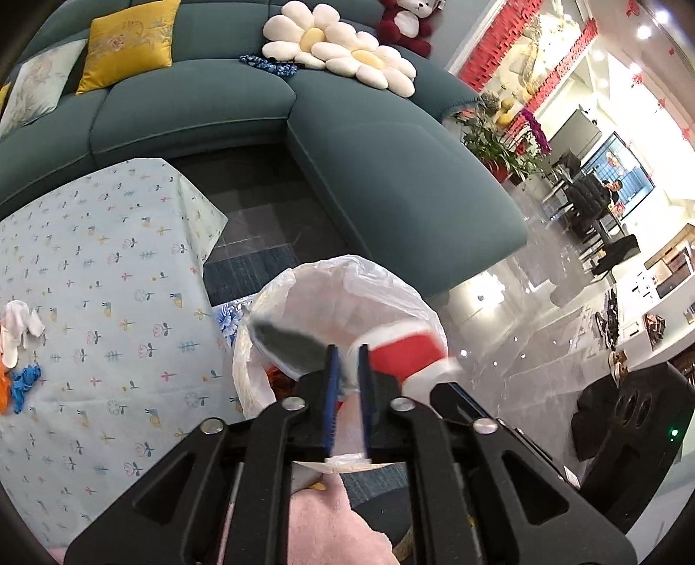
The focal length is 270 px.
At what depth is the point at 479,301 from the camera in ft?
3.822

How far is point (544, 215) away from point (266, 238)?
336.5 cm

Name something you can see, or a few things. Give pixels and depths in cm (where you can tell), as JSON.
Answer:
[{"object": "white trash bag", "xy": [347, 278], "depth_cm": 33.7}, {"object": "teal corner sofa", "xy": [391, 174], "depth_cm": 61.4}, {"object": "blurred grey drawstring pouch", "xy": [287, 343]}, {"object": "flower-patterned tablecloth", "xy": [108, 304]}]

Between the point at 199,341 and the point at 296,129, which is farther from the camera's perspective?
the point at 296,129

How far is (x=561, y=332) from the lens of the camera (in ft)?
4.663

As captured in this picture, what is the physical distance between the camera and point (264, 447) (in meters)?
0.058

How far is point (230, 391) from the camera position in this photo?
0.782 feet

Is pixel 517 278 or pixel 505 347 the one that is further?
pixel 517 278

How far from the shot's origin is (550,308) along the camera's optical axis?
1.507 m

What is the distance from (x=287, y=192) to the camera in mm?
1024

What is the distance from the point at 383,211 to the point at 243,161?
30.78 inches

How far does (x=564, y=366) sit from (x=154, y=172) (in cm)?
208.8

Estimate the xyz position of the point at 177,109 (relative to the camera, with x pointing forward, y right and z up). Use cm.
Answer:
(54.8, -50.6, 51.3)

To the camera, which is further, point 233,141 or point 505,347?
point 505,347

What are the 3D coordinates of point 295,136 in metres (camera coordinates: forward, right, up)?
(0.752, -0.168, 0.464)

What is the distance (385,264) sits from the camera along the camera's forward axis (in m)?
0.579

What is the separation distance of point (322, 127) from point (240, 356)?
0.697 meters

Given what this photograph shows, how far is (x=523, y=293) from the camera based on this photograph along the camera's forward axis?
1406 millimetres
